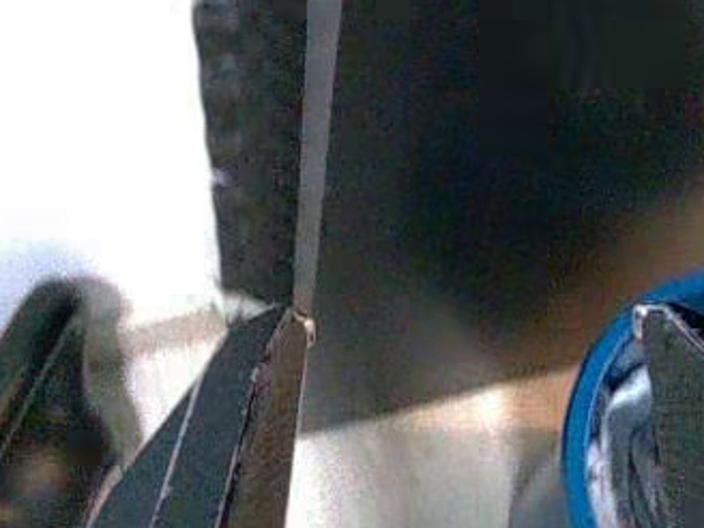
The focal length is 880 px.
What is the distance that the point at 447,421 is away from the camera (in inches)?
31.48

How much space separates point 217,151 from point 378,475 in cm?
36.2

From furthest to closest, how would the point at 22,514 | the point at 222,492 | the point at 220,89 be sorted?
1. the point at 22,514
2. the point at 220,89
3. the point at 222,492

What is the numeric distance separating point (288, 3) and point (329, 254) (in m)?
0.127

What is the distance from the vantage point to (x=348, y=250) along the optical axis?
0.455 metres

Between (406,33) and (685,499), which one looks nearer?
(685,499)

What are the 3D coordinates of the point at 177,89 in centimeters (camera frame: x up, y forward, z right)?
(10.0, 50.1, -9.8)

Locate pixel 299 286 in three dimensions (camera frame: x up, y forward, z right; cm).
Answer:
(-1.3, 54.2, -3.1)

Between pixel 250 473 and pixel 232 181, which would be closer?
pixel 250 473

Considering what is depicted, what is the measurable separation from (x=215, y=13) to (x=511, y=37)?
171mm

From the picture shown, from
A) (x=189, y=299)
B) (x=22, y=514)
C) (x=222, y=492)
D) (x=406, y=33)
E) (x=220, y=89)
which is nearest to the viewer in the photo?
(x=222, y=492)

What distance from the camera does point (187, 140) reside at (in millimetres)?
548

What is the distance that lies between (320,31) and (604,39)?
0.116 m

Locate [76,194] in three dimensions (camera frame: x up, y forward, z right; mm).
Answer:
(45, 567, -173)

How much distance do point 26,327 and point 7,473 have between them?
0.106m

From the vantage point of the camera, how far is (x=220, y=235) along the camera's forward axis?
0.633 m

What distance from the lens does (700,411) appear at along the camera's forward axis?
96 millimetres

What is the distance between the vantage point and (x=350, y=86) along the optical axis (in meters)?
0.329

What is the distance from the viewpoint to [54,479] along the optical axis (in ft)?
2.127

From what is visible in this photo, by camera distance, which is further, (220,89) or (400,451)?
(400,451)

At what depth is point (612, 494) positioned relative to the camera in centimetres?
59.6

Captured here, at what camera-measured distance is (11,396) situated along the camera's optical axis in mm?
556

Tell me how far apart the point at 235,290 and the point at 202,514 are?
0.635 m
